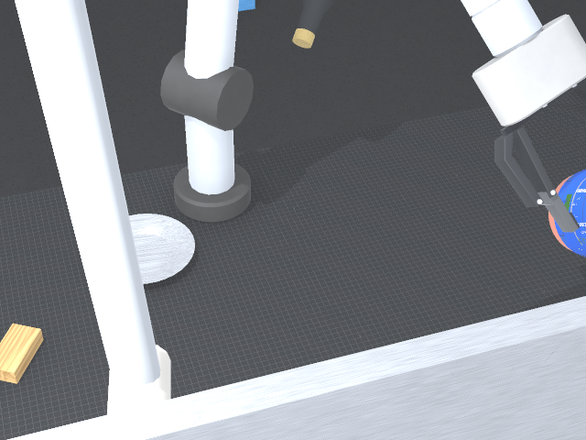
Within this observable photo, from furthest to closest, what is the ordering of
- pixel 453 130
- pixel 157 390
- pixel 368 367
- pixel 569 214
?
pixel 453 130 > pixel 157 390 > pixel 569 214 > pixel 368 367

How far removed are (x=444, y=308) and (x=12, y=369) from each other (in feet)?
1.78

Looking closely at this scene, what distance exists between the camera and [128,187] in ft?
4.69

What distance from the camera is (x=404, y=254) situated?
132.6cm

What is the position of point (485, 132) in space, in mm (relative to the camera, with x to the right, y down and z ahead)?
(309, -140, 1548)

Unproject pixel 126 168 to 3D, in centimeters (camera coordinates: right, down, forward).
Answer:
(-42.7, -13.3, 247.7)

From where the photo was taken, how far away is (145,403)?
3.139ft

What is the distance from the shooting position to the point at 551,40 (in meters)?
0.85

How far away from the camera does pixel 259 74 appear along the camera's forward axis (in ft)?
9.26

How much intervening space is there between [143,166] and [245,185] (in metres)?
1.15

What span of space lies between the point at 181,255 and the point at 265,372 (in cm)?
22.7

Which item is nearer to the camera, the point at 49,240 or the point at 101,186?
the point at 101,186

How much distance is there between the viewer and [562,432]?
58.2 centimetres

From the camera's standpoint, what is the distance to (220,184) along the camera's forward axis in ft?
4.45

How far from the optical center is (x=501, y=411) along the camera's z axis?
54.5 cm
